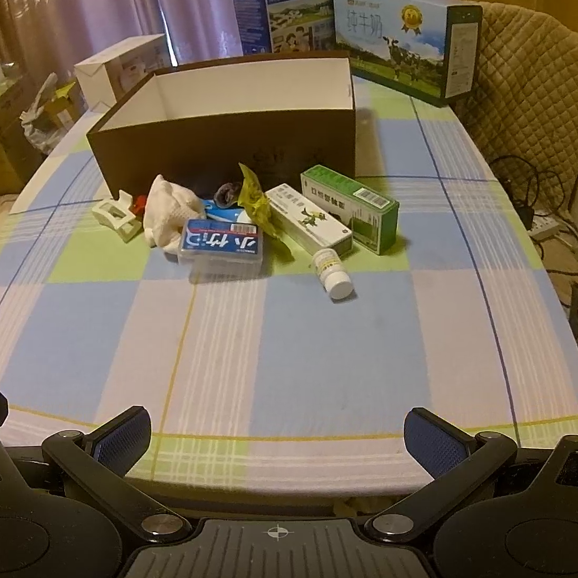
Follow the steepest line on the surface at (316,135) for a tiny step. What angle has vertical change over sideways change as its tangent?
89°
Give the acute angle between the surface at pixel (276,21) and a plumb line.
2°
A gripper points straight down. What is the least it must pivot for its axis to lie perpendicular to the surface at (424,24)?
90°
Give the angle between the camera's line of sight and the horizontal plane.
49°
